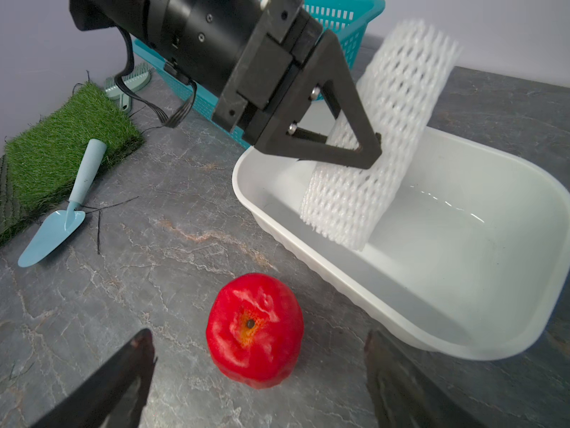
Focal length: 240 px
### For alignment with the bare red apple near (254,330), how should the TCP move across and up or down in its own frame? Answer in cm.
left: 0.2cm, then down: 4.7cm

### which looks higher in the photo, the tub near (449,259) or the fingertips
the tub near (449,259)

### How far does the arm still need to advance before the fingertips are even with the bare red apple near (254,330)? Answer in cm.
4.3cm

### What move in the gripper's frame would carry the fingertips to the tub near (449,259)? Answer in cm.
right: 17.0cm, then down: 4.6cm, then forward: 11.1cm

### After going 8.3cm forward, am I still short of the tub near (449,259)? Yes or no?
yes

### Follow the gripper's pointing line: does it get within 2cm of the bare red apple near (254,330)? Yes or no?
no

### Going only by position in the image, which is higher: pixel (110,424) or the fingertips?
the fingertips

